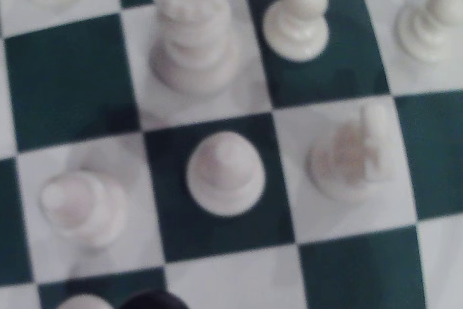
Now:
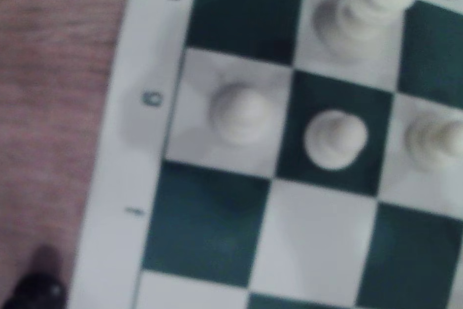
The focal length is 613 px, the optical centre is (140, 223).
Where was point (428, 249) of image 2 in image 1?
out of view
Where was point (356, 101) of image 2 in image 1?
out of view
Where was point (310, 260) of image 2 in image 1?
out of view
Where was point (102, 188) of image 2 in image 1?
out of view
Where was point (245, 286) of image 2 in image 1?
out of view
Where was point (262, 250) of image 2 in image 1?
out of view
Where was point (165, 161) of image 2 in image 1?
out of view
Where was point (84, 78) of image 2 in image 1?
out of view
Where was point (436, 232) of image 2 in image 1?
out of view
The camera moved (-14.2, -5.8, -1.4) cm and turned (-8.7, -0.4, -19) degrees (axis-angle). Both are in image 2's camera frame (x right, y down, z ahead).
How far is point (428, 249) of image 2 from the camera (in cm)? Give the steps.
Same point in image 1: out of view, so can't triangulate
Depth by eye ≈ 19.2 cm
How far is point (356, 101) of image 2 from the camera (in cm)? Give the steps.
Same point in image 1: out of view, so can't triangulate
Depth by eye ≈ 19.1 cm
